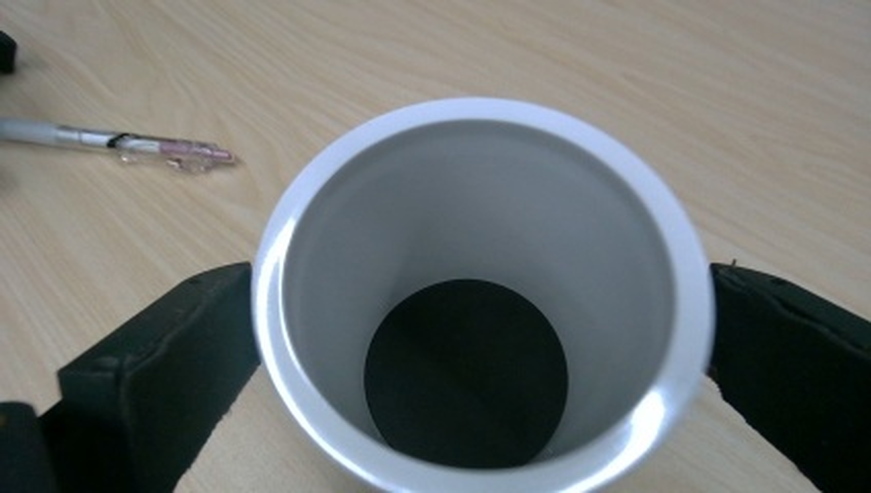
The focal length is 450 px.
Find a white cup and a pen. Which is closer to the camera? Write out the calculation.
White cup: pixel (473, 190), depth ≈ 10.6 cm
Pen: pixel (192, 157), depth ≈ 22.4 cm
Comparison: 10.6 < 22.4
Closer: white cup
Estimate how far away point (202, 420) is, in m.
0.068
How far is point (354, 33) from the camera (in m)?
0.277
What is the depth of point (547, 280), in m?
0.120
